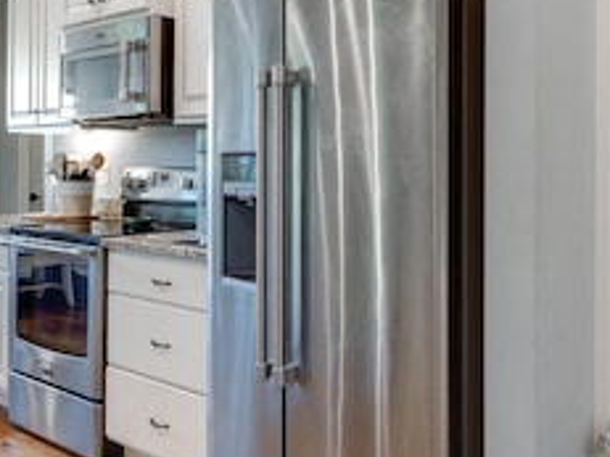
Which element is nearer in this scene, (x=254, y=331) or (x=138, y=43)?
(x=254, y=331)

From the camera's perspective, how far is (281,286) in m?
2.10

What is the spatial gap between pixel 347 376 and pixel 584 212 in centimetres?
73

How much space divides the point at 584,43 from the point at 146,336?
1.89 m

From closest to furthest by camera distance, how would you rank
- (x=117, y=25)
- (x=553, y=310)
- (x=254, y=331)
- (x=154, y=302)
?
1. (x=553, y=310)
2. (x=254, y=331)
3. (x=154, y=302)
4. (x=117, y=25)

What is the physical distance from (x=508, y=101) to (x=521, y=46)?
0.13 m

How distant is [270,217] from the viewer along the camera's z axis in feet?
6.91

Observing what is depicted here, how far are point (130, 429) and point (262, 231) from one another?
4.26ft

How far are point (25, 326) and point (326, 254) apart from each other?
2037 millimetres

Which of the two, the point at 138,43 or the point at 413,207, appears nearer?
the point at 413,207

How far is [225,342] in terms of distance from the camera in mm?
2340

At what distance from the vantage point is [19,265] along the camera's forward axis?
3.54 meters

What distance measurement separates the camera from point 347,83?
192 centimetres

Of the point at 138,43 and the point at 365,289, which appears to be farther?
the point at 138,43

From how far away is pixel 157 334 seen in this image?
288 cm

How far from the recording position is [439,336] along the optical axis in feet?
5.87

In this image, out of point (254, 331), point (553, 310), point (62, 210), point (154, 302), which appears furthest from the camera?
point (62, 210)

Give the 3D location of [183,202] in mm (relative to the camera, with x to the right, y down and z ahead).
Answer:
(-565, -138, 3742)

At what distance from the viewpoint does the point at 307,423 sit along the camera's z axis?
2098 millimetres

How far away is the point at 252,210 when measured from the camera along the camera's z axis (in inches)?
89.9

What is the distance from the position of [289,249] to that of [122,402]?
4.35 feet

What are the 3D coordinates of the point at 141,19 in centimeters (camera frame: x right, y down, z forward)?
(-69, -90, 330)

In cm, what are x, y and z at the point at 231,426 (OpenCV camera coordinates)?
(-21, 57, 234)
